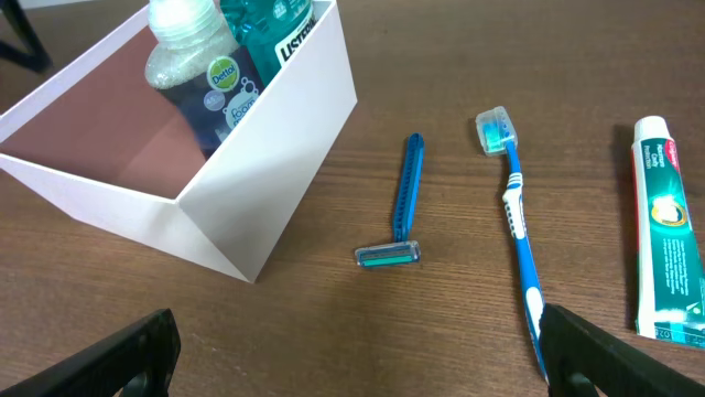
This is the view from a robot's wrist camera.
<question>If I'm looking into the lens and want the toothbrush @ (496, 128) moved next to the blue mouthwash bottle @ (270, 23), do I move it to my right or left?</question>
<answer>right</answer>
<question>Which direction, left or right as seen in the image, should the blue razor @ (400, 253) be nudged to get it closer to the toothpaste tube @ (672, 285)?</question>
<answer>right</answer>
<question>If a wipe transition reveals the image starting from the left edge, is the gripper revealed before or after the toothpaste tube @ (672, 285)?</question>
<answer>before</answer>
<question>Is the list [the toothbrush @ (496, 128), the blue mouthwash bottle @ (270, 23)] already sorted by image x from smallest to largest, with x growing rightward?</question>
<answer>no</answer>
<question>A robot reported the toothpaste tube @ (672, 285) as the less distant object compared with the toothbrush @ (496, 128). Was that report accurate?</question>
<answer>yes</answer>
